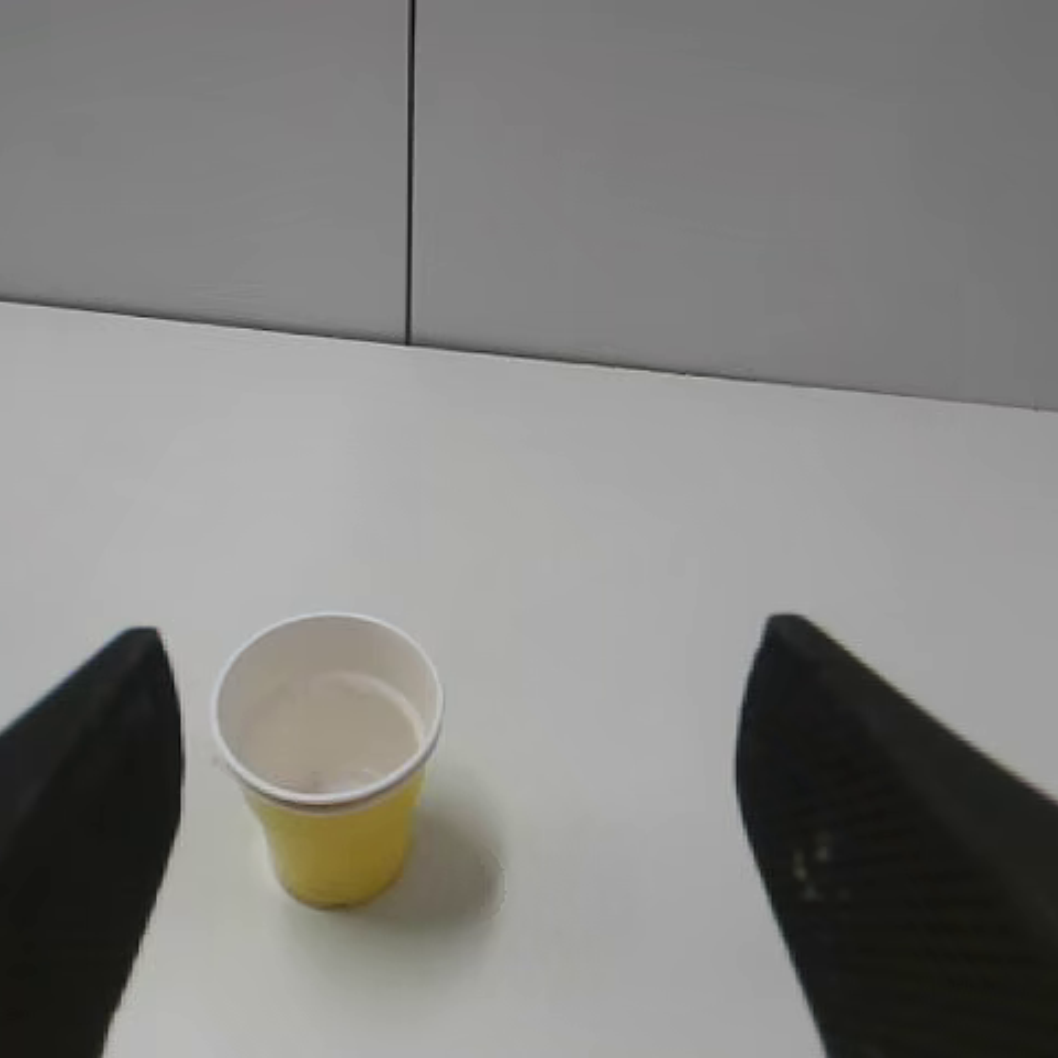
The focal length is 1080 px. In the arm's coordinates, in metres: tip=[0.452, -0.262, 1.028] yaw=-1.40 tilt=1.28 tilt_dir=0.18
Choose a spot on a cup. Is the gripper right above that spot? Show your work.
Cup: pixel (329, 759)
Going straight down, the gripper lands: below the picture
Error right in the picture: about -0.053 m
Error up in the picture: about 0.154 m
Picture right, in the arm's axes = (cos(yaw), sin(yaw)) = (cos(-1.40), sin(-1.40)) = (0.170, -0.985)
Picture up, in the arm's axes = (-sin(yaw), cos(yaw)) = (0.985, 0.170)
Move = error right * picture right + error up * picture up = -0.053 * (0.170, -0.985) + 0.154 * (0.985, 0.170) = (0.143, 0.078) m
Target = tip + move = (0.452, -0.262) + (0.143, 0.078) = (0.595, -0.184) m
Length of the move = sqrt(0.143^2 + 0.078^2) = 0.163 m
Lined up (within 0.02 m)? 0.163 >= 0.02, so no
